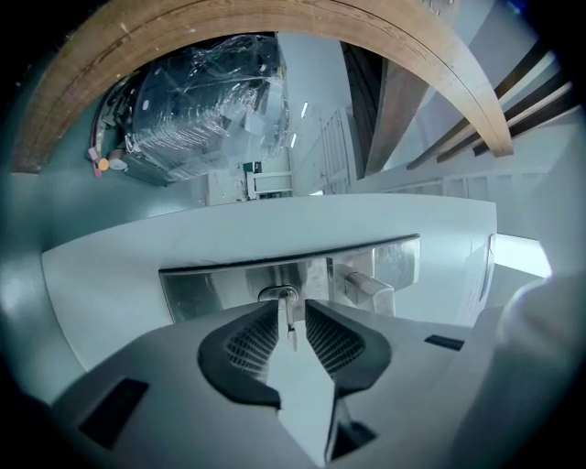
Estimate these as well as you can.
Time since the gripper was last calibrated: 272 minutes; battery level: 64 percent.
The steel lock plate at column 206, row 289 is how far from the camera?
The steel lock plate at column 206, row 289 sits about 12 cm away.

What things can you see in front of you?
I can see my gripper's dark fingers, a pale panel with a shiny metal plate, a curved wooden piece, and a large bundle wrapped in clear plastic.

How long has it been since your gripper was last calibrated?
It has been 272 minutes since my gripper was last calibrated.

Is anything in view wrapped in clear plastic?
Yes, a large dark bundle in the background is wrapped in it.

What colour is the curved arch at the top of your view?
Brown

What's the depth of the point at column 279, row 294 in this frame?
13 cm from the camera.

